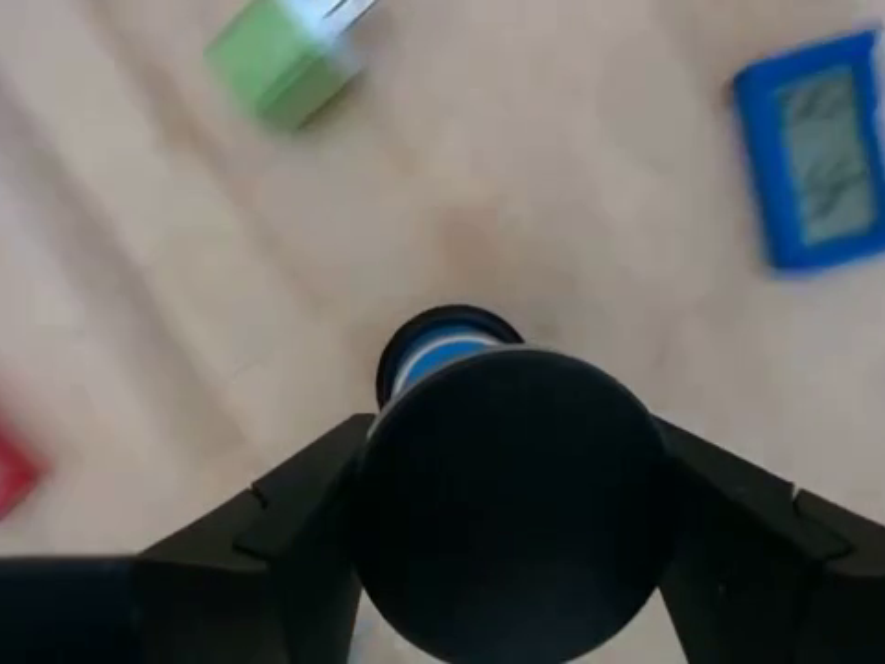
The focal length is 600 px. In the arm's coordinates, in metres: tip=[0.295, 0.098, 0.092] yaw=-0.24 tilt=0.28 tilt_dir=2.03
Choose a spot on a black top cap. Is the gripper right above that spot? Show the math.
Black top cap: pixel (509, 533)
Where the gripper would land: (498, 435)
Error right in the image ≈ 0.005 m
Error up in the image ≈ -0.006 m
Image right, in the arm's axes = (cos(yaw), sin(yaw)) = (cos(-0.24), sin(-0.24)) = (0.971, -0.238)
Image up, in the arm's axes = (-sin(yaw), cos(yaw)) = (0.238, 0.971)
Move = error right · image right + error up · image up = 0.005 · (0.971, -0.238) + (-0.006) · (0.238, 0.971) = (0.003, -0.007) m
Target = tip + move = (0.295, 0.098) + (0.003, -0.007) = (0.298, 0.091) m
Length of the move = √(0.003² + (-0.007)²) = 0.008 m
Lined up (within 0.02 m)? 0.008 < 0.02, so yes
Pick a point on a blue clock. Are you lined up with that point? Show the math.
Blue clock: pixel (830, 203)
Where the gripper would land: (498, 435)
Error right in the image ≈ 0.089 m
Error up in the image ≈ 0.046 m
Image right, in the arm's axes = (cos(yaw), sin(yaw)) = (cos(-0.24), sin(-0.24)) = (0.971, -0.238)
Image up, in the arm's axes = (-sin(yaw), cos(yaw)) = (0.238, 0.971)
Move = error right · image right + error up · image up = 0.089 · (0.971, -0.238) + 0.046 · (0.238, 0.971) = (0.097, 0.023) m
Target = tip + move = (0.295, 0.098) + (0.097, 0.023) = (0.392, 0.121) m
Length of the move = √(0.097² + 0.023²) = 0.100 m
Lined up (within 0.02 m)? 0.100 ≥ 0.02, so no
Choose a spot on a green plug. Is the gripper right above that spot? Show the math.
Green plug: pixel (281, 58)
Where the gripper would land: (498, 435)
Error right in the image ≈ -0.067 m
Error up in the image ≈ 0.087 m
Image right, in the arm's axes = (cos(yaw), sin(yaw)) = (cos(-0.24), sin(-0.24)) = (0.971, -0.238)
Image up, in the arm's axes = (-sin(yaw), cos(yaw)) = (0.238, 0.971)
Move = error right · image right + error up · image up = -0.067 · (0.971, -0.238) + 0.087 · (0.238, 0.971) = (-0.044, 0.100) m
Target = tip + move = (0.295, 0.098) + (-0.044, 0.100) = (0.251, 0.198) m
Length of the move = √((-0.044)² + 0.100²) = 0.109 m
Lined up (within 0.02 m)? 0.109 ≥ 0.02, so no
